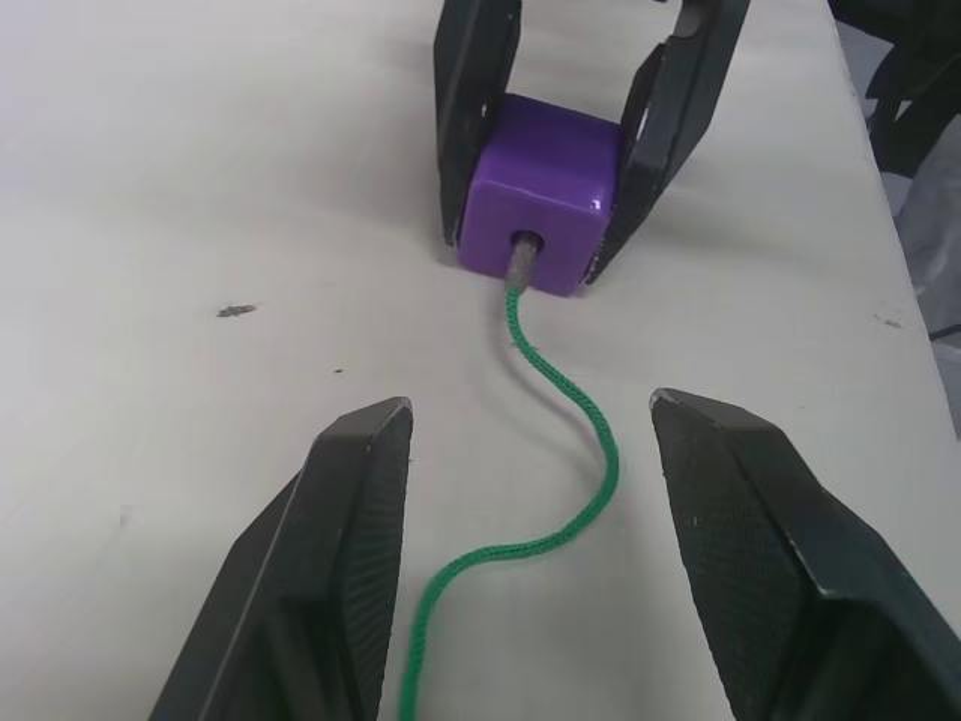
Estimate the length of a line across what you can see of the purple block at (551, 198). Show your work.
Physical span ≈ 3.1 cm
Opposite edges: (473, 176), (608, 215)
Apparent span = sqrt((608 - 473)^2 + (215 - 176)^2) = 141 px
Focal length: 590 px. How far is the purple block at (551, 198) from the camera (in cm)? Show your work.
Depth = focal length * physical span / apparent span = 590 * 3.1 / 141 = 13.0 cm
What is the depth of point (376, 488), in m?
0.07
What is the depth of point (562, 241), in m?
0.13
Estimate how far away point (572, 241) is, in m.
0.13
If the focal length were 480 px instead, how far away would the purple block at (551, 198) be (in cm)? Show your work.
Depth = focal length * physical span / apparent span = 480 * 3.1 / 141 = 10.6 cm
